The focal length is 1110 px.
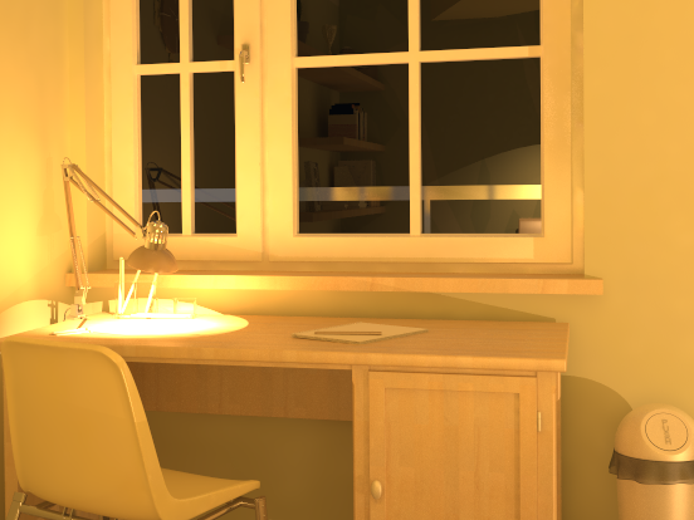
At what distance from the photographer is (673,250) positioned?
309 cm

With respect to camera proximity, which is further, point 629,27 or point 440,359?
point 629,27

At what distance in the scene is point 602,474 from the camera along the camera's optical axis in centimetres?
316

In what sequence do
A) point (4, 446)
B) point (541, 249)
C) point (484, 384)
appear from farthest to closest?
point (541, 249), point (4, 446), point (484, 384)

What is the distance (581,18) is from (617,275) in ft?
2.44

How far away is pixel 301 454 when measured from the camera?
333 centimetres

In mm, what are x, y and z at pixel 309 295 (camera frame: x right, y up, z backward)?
(-111, -105, -3295)

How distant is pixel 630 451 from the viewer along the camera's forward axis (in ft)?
9.44

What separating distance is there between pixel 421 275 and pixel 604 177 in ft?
1.87

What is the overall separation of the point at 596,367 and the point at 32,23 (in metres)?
1.87

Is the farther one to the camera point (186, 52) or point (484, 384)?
point (186, 52)

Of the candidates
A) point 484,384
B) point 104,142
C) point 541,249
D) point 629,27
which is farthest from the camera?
point 104,142

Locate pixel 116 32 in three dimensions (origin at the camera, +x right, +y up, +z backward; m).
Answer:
(-0.74, 0.73, -3.50)

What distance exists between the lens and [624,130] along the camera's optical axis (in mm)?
3091

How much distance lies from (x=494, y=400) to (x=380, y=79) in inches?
48.1

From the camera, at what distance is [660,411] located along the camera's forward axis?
290 cm

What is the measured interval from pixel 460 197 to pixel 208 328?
0.87 m

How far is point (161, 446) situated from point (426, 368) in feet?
3.91

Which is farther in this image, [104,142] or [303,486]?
[104,142]

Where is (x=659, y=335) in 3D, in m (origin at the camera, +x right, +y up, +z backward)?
(0.84, -0.20, -3.11)

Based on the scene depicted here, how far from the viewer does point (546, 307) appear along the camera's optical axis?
3.16 metres

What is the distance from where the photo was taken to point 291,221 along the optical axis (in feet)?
11.2

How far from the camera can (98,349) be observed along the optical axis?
2.19 m
